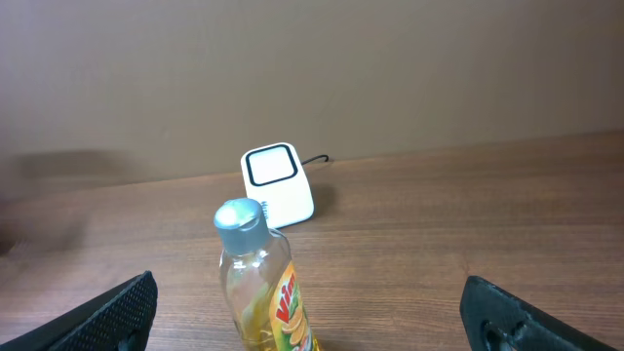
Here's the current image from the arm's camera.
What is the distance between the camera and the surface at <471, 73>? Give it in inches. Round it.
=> roughly 20 in
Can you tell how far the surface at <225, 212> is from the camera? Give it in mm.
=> roughly 189 mm
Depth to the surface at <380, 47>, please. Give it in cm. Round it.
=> roughly 52 cm
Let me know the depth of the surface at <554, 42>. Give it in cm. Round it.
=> roughly 47 cm
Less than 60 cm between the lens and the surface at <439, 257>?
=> yes
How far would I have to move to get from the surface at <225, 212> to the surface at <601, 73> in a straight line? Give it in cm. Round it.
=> roughly 61 cm
